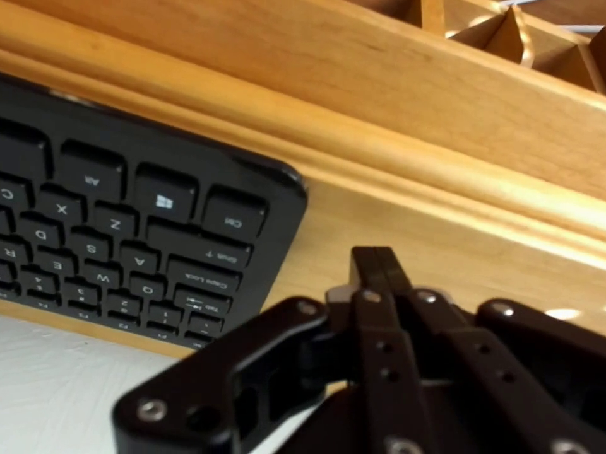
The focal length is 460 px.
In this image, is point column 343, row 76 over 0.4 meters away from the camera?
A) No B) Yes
A) No
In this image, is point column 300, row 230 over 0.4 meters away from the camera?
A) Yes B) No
B) No
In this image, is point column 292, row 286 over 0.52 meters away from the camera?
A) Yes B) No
B) No
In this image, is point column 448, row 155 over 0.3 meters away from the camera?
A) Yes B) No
B) No
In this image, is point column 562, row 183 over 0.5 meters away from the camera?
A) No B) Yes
A) No
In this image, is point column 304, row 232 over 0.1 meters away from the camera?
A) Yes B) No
A) Yes
